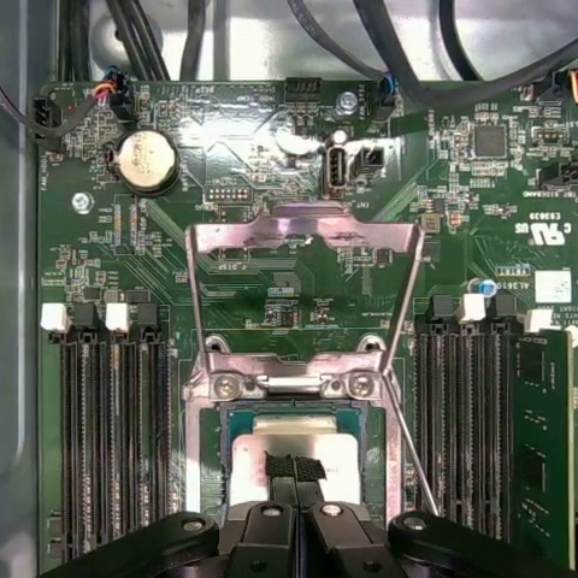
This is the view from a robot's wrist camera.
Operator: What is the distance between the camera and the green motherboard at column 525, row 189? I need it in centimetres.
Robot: The camera is 17 cm from the green motherboard at column 525, row 189.
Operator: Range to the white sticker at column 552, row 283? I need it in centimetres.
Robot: It's about 17 cm away.
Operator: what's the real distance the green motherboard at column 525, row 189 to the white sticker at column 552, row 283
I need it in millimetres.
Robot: It's about 36 mm.
